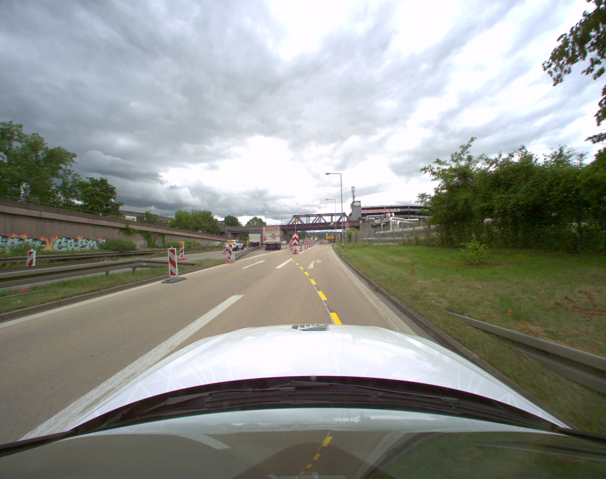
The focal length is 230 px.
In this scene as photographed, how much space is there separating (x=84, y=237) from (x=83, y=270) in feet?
97.7

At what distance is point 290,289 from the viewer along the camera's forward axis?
706 centimetres

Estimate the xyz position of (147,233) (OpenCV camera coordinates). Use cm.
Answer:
(-2633, -83, 3743)

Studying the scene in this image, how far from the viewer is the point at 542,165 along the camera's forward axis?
9396 millimetres

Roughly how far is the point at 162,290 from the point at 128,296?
35.8 inches

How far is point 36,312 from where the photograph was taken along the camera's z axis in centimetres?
500

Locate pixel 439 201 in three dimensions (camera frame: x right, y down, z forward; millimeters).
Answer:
(9462, -2542, 16192)

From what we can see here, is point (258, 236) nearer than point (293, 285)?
No

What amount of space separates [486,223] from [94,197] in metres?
53.2

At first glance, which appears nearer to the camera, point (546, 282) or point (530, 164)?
point (546, 282)

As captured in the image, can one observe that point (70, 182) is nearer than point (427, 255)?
No

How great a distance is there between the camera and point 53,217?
24484 millimetres

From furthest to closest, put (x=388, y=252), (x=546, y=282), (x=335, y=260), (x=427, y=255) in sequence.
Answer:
(x=388, y=252) > (x=335, y=260) > (x=427, y=255) > (x=546, y=282)

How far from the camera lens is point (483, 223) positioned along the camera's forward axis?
13252 mm

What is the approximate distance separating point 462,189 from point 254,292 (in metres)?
13.7

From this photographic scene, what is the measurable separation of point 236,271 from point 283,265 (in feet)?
10.4

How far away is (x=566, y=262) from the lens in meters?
7.54

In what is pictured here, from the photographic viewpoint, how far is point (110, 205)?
41.9 metres

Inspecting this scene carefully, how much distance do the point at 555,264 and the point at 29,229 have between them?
39156mm

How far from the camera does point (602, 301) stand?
4.05 meters

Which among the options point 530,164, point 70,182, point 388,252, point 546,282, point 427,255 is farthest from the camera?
point 70,182

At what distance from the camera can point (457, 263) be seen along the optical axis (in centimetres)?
995

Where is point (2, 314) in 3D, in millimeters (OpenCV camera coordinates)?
(-6043, 1489, 4499)
